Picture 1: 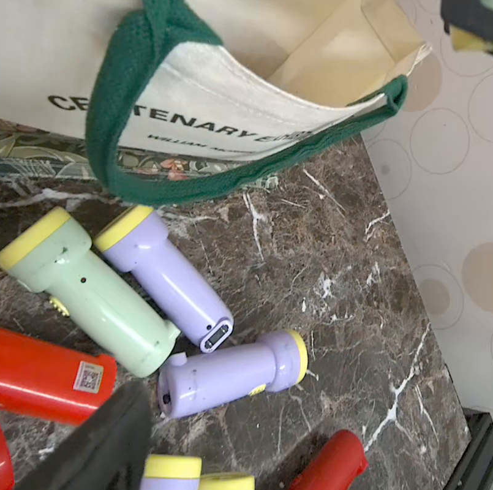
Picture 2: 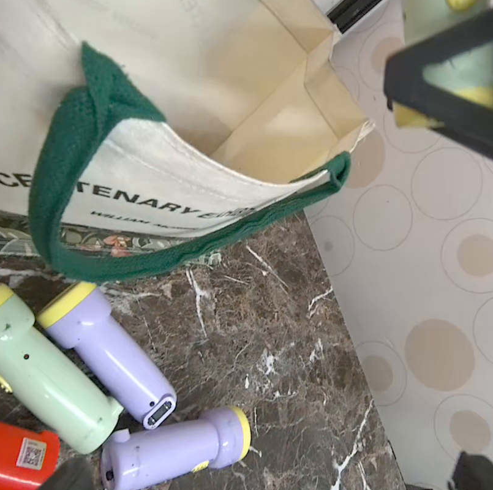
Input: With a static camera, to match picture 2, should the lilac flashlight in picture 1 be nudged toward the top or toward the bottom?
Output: toward the bottom
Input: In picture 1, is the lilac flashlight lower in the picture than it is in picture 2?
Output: no
